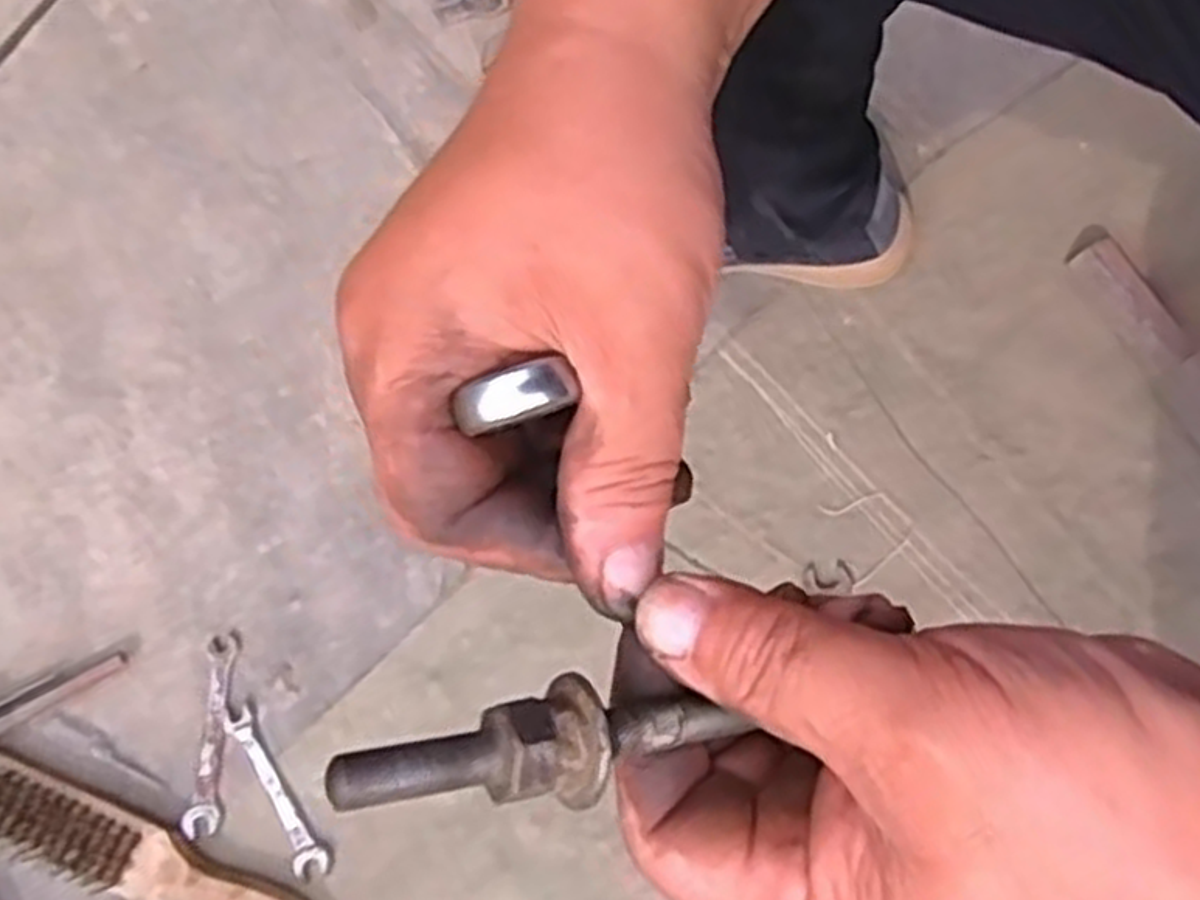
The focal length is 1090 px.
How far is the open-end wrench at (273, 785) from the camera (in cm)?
67.7
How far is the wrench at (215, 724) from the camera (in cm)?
69.7
